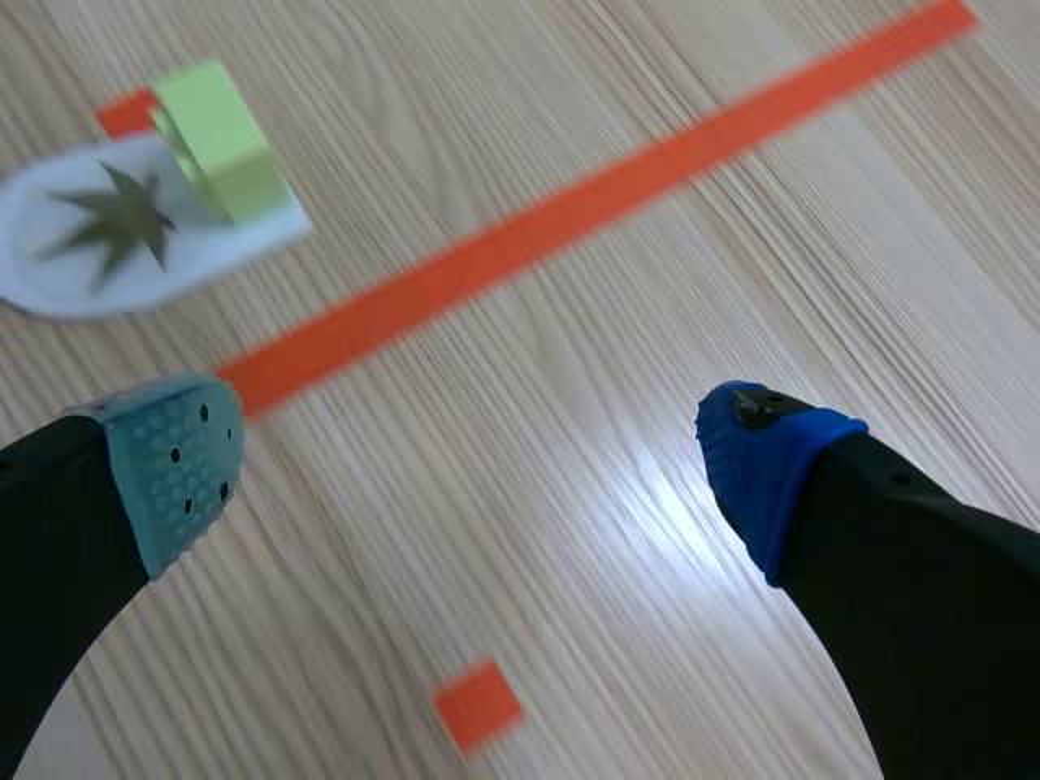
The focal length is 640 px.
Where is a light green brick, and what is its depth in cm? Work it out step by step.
Pixel: (203, 121)
Opposite edges: (180, 165), (255, 122)
Apparent size = √((255 − 180)² + (165 − 122)²) = 86 px
Real size ≈ 2.5 cm
Depth = focal length × real size ÷ apparent size = 640 × 2.5 ÷ 86 = 18.6 cm
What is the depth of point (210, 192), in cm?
18.7
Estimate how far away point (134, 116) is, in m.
0.21
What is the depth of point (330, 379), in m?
0.20
